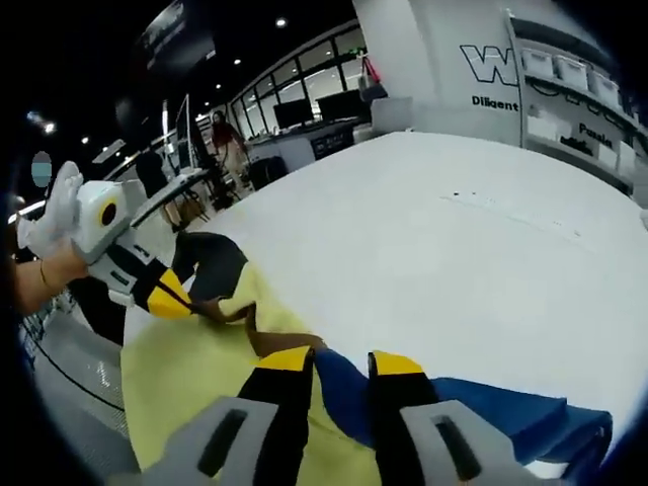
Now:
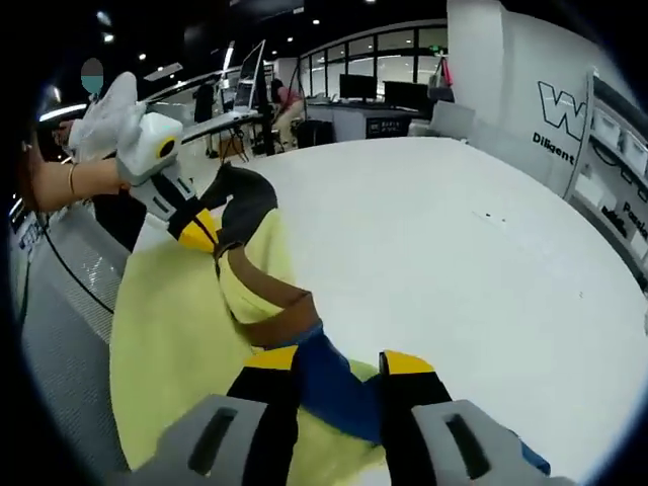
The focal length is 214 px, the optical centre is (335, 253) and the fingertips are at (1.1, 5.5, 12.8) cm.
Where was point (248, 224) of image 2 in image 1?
[225, 286]
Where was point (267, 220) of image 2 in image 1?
[244, 277]
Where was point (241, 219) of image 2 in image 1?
[216, 284]
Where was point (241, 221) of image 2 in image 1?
[216, 286]
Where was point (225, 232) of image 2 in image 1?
[204, 302]
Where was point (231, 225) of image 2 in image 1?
[207, 293]
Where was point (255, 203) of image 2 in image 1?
[225, 263]
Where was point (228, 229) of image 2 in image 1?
[205, 298]
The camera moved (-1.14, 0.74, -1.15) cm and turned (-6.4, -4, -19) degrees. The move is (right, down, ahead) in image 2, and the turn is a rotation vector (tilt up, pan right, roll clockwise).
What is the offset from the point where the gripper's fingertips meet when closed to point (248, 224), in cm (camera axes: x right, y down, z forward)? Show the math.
Same point in image 1: (225, 286)
Lens distortion: small
Corrected for the turn = (225, 286) rotated by (6.4, 4, 19) degrees = (243, 228)
Parallax in x = 243 - 248 = -5 px, too small to triangulate
Depth ≈ 25.7 cm
Right of the camera ≈ -11.1 cm
Down from the camera ≈ -3.7 cm
From the fingertips = (right, down, depth) - fingertips = (-11.1, -3.7, 25.7) - (1.1, 5.5, 12.8) = (-12.2, -9.2, 12.9) cm
Would the fingertips close on that exact spot? no
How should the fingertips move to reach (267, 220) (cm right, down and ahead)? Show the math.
Same point in image 1: (244, 277)
Lens distortion: small
Corrected for the turn = (244, 277) rotated by (6.4, 4, 19) degrees = (262, 225)
Parallax in x = 262 - 267 = -5 px, too small to triangulate
Depth ≈ 26.1 cm
Right of the camera ≈ -8.6 cm
Down from the camera ≈ -4.2 cm
From the fingertips = (right, down, depth) - fingertips = (-8.6, -4.2, 26.1) - (1.1, 5.5, 12.8) = (-9.7, -9.7, 13.3) cm
Would the fingertips close on that exact spot? no
